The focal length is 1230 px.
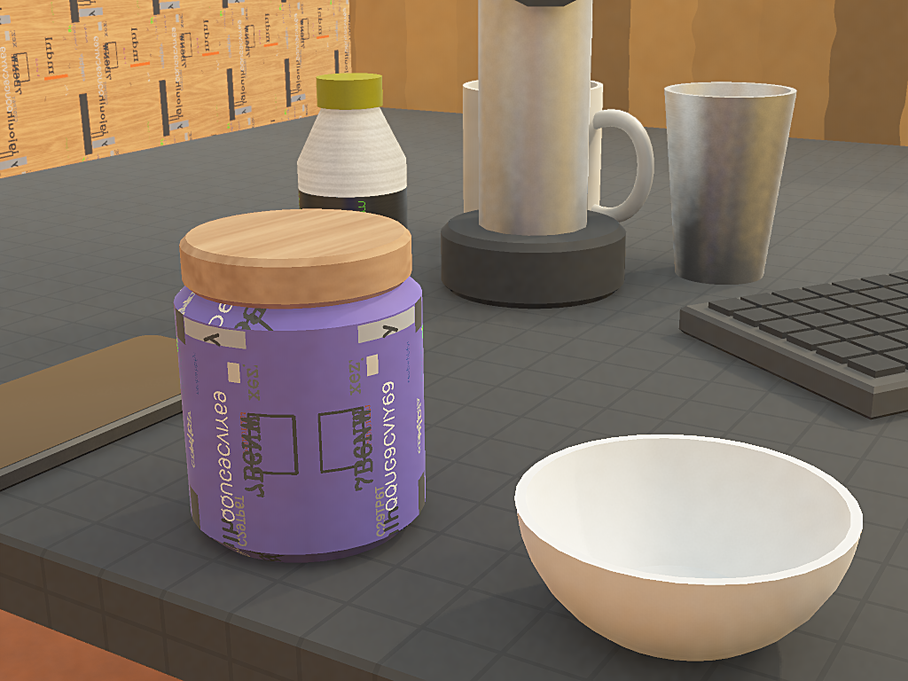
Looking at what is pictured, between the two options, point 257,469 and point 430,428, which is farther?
point 430,428

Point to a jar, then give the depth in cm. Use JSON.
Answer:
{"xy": [301, 382], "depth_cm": 35.8}

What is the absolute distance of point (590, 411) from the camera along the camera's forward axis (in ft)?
1.647

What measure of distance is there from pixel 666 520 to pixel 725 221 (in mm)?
324

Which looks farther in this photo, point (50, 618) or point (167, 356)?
point (167, 356)

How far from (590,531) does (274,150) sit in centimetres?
81.8

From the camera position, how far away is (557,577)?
0.317 m

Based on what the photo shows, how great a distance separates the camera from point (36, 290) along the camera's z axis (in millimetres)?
683

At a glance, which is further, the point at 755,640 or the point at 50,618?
the point at 50,618

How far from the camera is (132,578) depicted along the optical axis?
37.4 centimetres

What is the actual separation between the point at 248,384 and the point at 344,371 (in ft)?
0.092

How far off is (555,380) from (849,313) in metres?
0.146

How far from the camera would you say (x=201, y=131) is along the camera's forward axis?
4.145 m

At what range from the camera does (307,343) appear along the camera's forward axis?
355 millimetres

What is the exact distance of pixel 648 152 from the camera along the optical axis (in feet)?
2.356

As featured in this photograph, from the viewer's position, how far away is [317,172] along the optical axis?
55.2cm

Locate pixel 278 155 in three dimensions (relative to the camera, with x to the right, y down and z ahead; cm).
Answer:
(-15.6, -16.5, 109.9)

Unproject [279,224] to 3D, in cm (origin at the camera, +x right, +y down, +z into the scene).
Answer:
(-5.6, -3.7, 39.3)
